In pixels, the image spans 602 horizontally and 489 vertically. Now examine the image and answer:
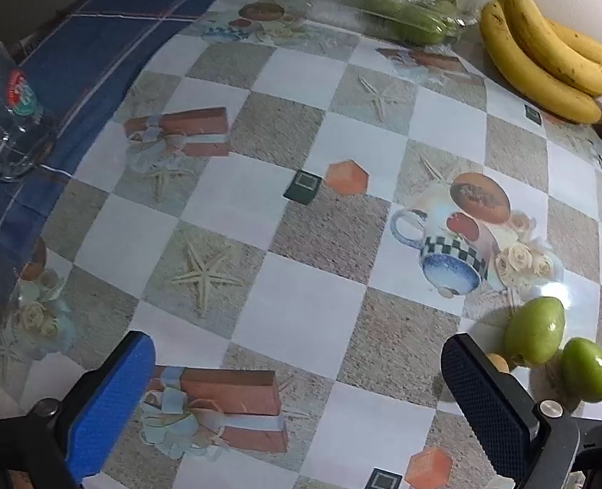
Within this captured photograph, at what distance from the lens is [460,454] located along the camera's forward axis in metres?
0.17

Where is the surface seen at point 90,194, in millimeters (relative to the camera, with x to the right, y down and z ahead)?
(-166, -38, 235)

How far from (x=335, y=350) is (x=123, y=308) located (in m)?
0.14

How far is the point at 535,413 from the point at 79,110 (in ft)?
1.26

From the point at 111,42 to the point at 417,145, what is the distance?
0.36 meters

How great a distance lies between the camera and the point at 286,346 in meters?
0.20

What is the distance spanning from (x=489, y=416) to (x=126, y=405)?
10.2 cm

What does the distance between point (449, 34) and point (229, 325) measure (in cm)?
32.5

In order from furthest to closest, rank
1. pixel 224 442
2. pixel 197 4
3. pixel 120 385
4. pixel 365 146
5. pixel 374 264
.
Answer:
1. pixel 197 4
2. pixel 365 146
3. pixel 374 264
4. pixel 224 442
5. pixel 120 385

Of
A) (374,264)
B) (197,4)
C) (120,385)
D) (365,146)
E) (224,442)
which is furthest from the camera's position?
(197,4)

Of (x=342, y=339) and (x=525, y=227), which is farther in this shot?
(x=525, y=227)

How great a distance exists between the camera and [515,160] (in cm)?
24.7

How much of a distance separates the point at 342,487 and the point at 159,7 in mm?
517

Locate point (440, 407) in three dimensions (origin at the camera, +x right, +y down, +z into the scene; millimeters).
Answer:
(86, 101, 184)

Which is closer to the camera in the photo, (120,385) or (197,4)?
(120,385)

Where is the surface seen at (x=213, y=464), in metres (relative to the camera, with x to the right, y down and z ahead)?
(-0.051, 0.131, 0.171)

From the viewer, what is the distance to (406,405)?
0.18m

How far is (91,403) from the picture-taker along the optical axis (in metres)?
0.07

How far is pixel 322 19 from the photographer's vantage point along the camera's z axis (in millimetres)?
313

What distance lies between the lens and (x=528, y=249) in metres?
0.22

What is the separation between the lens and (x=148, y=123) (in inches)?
10.18

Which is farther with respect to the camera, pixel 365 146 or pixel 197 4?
pixel 197 4

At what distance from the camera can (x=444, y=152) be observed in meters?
0.25
